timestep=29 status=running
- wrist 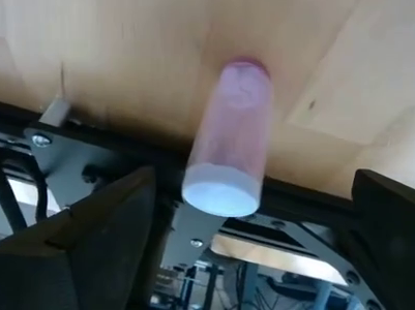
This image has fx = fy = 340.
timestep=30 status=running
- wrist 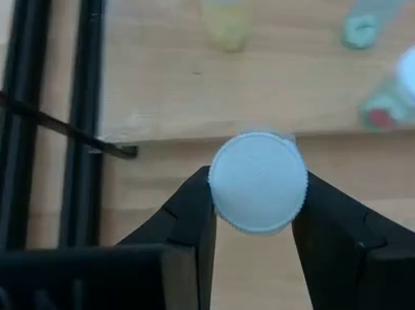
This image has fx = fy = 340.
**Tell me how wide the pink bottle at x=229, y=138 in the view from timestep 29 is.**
My estimate is 2.7 centimeters.

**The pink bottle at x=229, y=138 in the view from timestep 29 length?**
Best guess, 6.4 centimeters.

